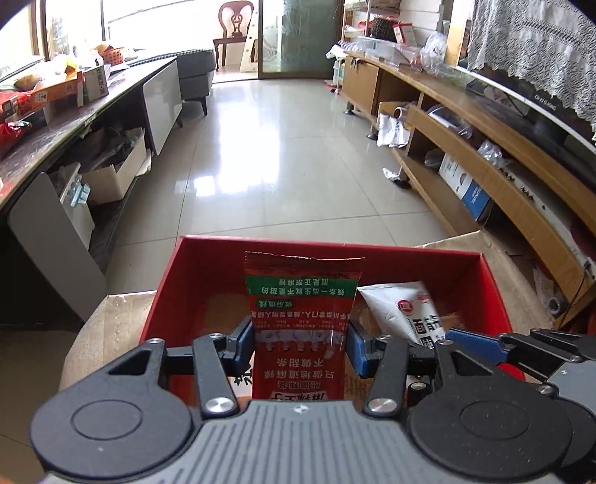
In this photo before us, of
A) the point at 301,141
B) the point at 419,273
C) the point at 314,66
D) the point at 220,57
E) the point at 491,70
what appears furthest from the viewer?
the point at 220,57

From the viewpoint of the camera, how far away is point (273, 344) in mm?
133

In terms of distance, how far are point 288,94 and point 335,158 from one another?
3.273 ft

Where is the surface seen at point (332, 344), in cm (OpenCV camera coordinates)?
(1.6, 4.3, 13.4)

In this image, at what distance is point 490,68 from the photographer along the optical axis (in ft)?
1.71

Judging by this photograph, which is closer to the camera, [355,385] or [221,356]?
[221,356]

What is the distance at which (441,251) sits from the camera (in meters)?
0.22

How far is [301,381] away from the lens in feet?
0.44

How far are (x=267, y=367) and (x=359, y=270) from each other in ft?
0.22

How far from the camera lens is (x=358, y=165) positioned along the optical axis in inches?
39.43

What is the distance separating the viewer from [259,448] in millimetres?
46

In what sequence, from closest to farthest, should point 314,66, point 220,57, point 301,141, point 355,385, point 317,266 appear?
point 317,266
point 355,385
point 301,141
point 314,66
point 220,57

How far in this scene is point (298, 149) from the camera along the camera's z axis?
1057mm

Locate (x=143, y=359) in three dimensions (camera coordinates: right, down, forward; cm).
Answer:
(-5.4, 3.5, 8.0)

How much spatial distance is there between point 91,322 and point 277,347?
23.1 cm

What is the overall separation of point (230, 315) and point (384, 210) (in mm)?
676

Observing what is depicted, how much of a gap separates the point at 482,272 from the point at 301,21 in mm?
2622

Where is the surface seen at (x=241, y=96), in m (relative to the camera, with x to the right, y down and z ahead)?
(-0.399, -1.089, 1.617)

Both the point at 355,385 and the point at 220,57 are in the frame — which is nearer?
the point at 355,385

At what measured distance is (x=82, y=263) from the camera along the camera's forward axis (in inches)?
14.20

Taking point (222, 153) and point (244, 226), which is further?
point (222, 153)

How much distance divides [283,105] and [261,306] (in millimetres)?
1649

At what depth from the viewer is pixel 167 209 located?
768 mm
